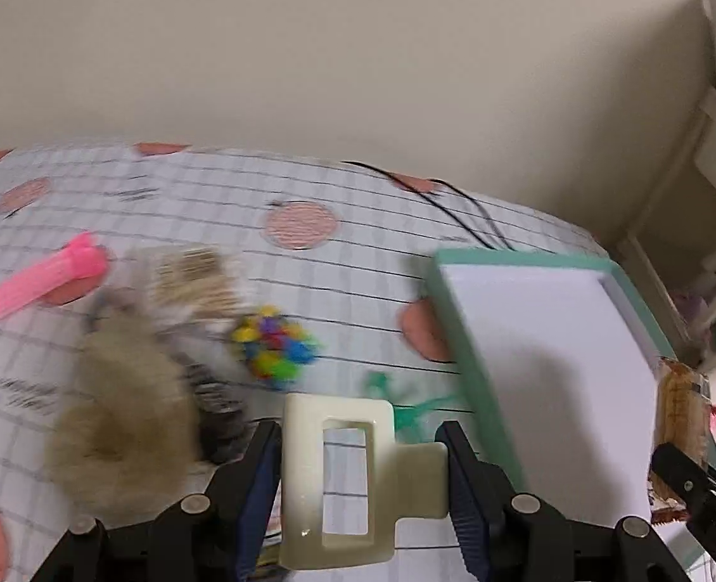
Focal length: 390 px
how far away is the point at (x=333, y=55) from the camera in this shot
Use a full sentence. By my estimate, the point at (x=333, y=55) is 0.364 m from the camera.
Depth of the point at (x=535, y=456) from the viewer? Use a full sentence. From the viewpoint of this photo, the point at (x=535, y=456) is 0.211 m away.
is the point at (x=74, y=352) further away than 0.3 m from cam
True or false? false
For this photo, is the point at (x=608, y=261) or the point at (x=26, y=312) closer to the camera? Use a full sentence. Of the point at (x=608, y=261) and the point at (x=26, y=312), the camera is closer to the point at (x=26, y=312).
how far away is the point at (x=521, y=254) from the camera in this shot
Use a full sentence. From the lens, the point at (x=521, y=254) is about 0.307 m away.
